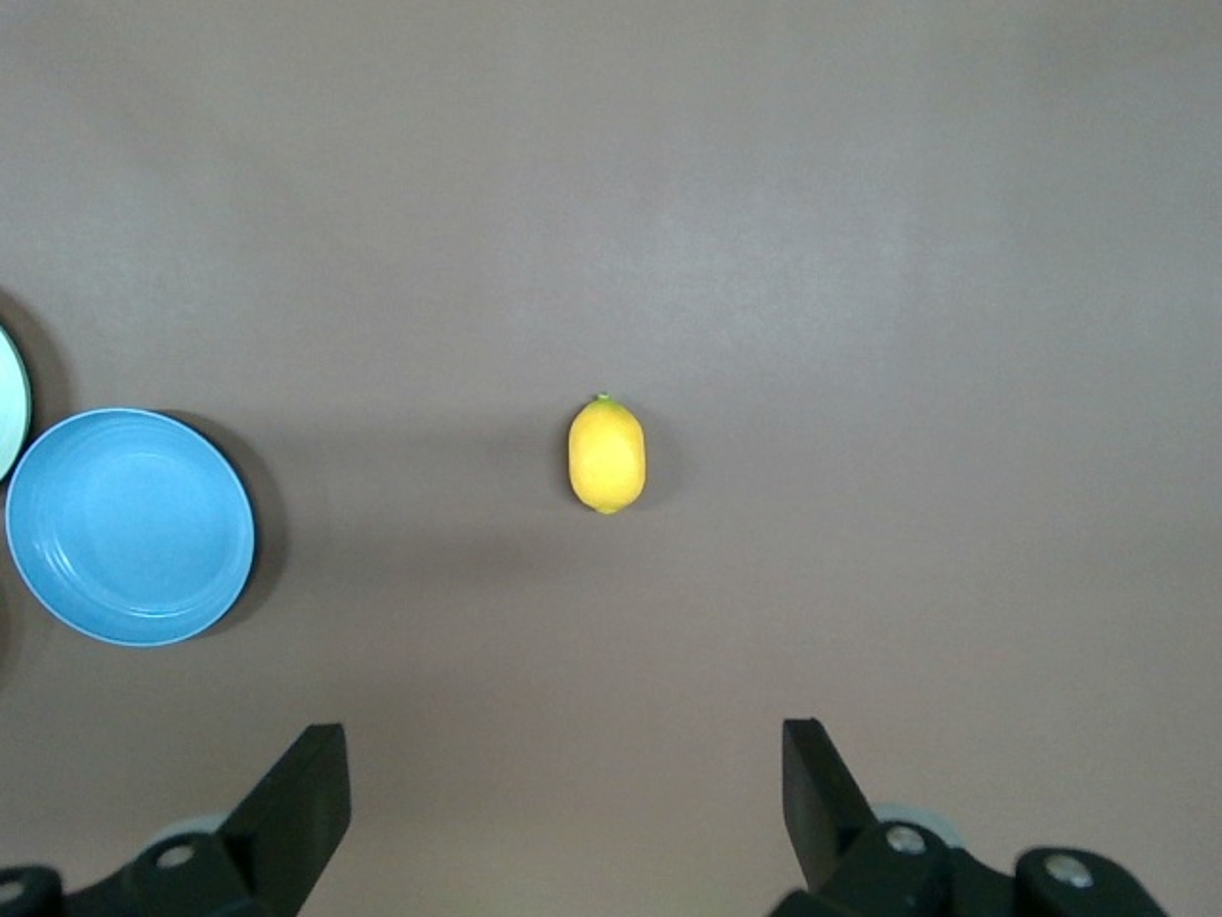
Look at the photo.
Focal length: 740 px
Roughly how long would you say the lemon is? No need to be exact. -> 9 cm
Tell me how wide the lemon is. No need to be exact. -> 6 cm
Any idea how far the lemon located at (604,434) is from the blue plate located at (128,516)? No need to be exact. -> 40 cm
